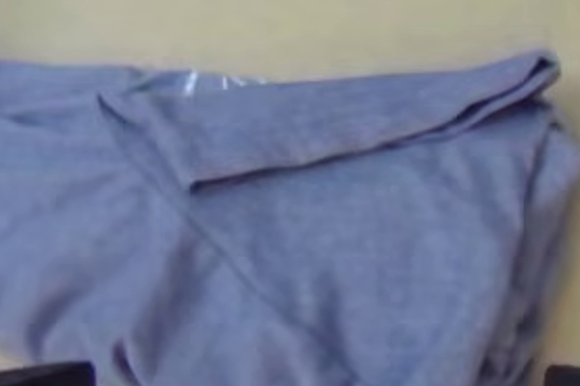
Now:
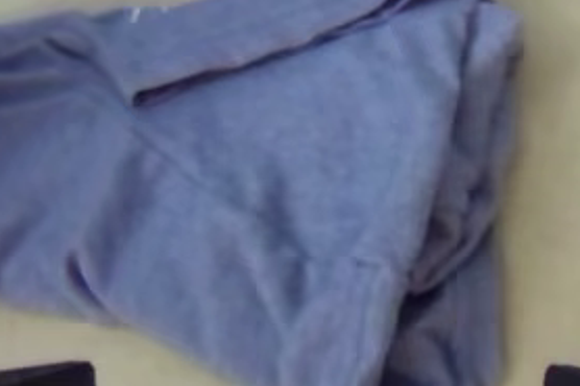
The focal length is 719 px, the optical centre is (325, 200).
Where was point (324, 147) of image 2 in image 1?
[381, 267]
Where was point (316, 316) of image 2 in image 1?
out of view
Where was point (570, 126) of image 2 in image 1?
out of view
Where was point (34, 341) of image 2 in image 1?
out of view
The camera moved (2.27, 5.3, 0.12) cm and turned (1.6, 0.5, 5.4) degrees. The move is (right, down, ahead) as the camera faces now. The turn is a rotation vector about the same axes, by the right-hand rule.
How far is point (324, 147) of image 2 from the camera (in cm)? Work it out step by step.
Match in image 1: (381, 267)
Lens distortion: small
With the camera's turn undone = (381, 267) rotated by (-1.6, -0.5, -5.4) degrees = (382, 282)
Parallax in y = 282 - 147 = 135 px
Pixels from centre = 282 - 200 = 82 px
Depth = (focal length * move down - pixels from centre * move ahead) / parallax = (719 * 5.3 - 82 * 0.12) / 135 = (3810.7 - 9.84) / 135 = 3800.86 / 135 = 28.2 cm
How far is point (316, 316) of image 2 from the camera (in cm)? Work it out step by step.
Match in image 1: out of view, so can't triangulate
Estimated depth: about 23.5 cm
